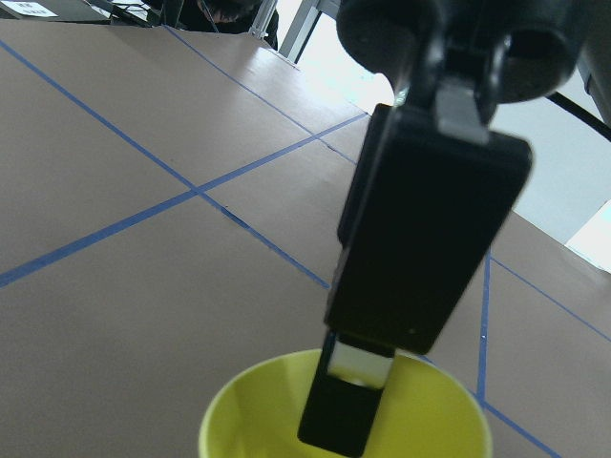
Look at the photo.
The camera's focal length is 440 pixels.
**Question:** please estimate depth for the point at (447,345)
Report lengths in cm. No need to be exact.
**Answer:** It's about 54 cm away.

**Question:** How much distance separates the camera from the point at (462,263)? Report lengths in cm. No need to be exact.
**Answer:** Close to 10 cm.

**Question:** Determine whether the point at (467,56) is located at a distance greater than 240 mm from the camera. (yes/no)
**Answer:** No.

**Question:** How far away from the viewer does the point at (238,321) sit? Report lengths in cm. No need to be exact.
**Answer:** I'd say 40 cm.

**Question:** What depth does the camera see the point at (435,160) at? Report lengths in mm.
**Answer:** That's 86 mm.

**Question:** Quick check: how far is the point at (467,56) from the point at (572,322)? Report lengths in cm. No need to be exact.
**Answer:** Around 83 cm.

